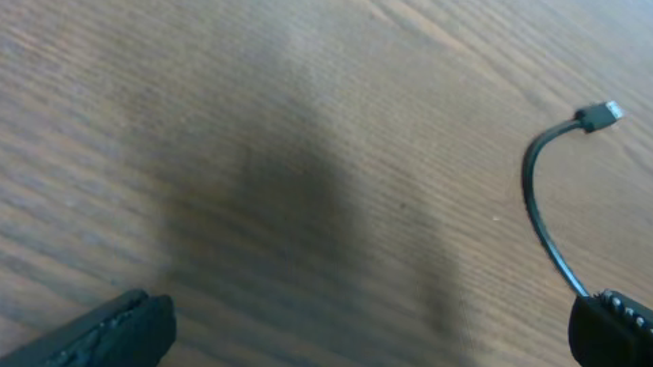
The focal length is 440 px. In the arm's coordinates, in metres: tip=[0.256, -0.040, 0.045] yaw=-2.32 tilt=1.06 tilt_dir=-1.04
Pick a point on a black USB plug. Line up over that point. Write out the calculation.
Black USB plug: at (596, 117)
Where the gripper would land: (290, 348)
Gap right in the picture ≈ 0.174 m
Gap up in the picture ≈ 0.140 m
Picture right, in the arm's axes = (cos(yaw), sin(yaw)) = (cos(-2.32), sin(-2.32)) = (-0.681, -0.732)
Picture up, in the arm's axes = (-sin(yaw), cos(yaw)) = (0.732, -0.681)
Move = gap right · picture right + gap up · picture up = 0.174 · (-0.681, -0.732) + 0.140 · (0.732, -0.681) = (-0.016, -0.223) m
New position = tip + move = (0.256, -0.040) + (-0.016, -0.223) = (0.240, -0.263) m
Distance to move = √((-0.016)² + (-0.223)²) = 0.224 m
Lined up before the move (within 0.02 m)? 0.224 ≥ 0.02, so no
